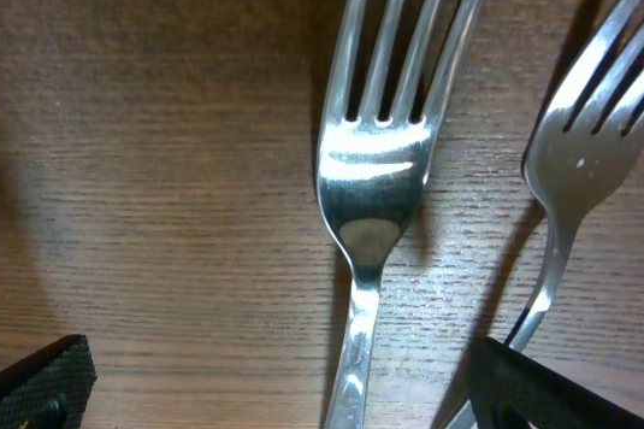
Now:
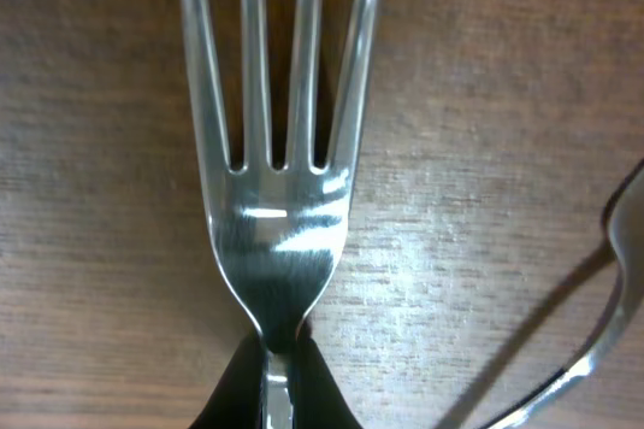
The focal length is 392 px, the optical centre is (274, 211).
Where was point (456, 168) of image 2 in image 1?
[474, 146]
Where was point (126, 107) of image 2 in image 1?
[224, 114]
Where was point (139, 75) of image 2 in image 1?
[234, 90]
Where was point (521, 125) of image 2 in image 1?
[525, 109]
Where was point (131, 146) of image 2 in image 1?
[226, 143]
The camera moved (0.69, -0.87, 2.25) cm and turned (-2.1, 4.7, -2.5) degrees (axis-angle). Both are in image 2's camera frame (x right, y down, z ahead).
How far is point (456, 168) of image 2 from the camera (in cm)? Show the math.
Same point in image 1: (474, 146)
Lens distortion: small
Without the rotation = (474, 146) rotated by (2.1, -4.7, 2.5) degrees = (439, 142)
Disparity in y = 142 - 168 = -26 px
Pixels from centre = 142 - 211 = -69 px
Depth = (focal length * move down - pixels from centre * move ahead) / disparity = (392 * (-0.87) - (-69) * 2.25) / (-26) = (-341.04 - (-155.25)) / (-26) = -185.79 / (-26) = 7.1 cm
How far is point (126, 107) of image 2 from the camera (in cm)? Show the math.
Same point in image 1: (224, 114)
Lens distortion: small
Without the rotation = (224, 114) rotated by (2.1, -4.7, 2.5) degrees = (195, 94)
Disparity in x = 195 - 126 = 69 px
Pixels from centre = 195 - 274 = -79 px
Depth = (focal length * move right - pixels from centre * move ahead) / disparity = (392 * 0.69 - (-79) * 2.25) / 69 = (270.48 - (-177.75)) / 69 = 448.23 / 69 = 6.5 cm
